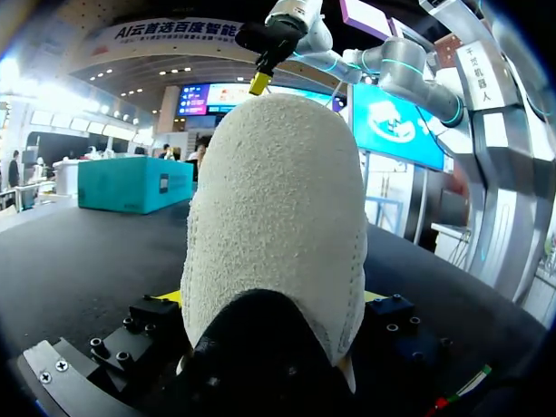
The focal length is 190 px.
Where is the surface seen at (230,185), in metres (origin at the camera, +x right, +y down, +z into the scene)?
(-0.016, -0.008, 0.064)

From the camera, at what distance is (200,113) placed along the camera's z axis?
603.9cm

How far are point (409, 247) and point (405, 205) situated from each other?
1.913 m

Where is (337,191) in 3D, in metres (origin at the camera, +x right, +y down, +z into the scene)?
(0.021, -0.006, 0.066)

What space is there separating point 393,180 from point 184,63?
23.206ft

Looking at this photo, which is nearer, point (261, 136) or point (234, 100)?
point (261, 136)

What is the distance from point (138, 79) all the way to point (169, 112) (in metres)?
1.954

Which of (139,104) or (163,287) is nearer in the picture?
(163,287)

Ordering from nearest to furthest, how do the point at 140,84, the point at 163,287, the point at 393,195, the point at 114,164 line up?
the point at 163,287, the point at 114,164, the point at 393,195, the point at 140,84

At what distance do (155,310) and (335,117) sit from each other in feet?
0.362

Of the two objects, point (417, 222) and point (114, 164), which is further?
point (417, 222)

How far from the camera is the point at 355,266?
6.3 cm

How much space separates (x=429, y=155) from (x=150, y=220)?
6.863ft

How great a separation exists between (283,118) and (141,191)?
17.44 inches

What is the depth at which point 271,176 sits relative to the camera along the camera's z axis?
0.206ft

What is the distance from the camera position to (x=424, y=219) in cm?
158.4

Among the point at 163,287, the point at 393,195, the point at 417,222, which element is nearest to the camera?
the point at 163,287

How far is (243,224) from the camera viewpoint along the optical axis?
6.0cm

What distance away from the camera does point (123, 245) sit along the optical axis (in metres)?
0.208

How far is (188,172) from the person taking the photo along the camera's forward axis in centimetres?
66.4

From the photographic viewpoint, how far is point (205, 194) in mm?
67

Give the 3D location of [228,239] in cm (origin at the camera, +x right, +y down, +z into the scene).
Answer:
(-1.6, 1.0, 5.9)

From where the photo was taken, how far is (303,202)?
6.2cm
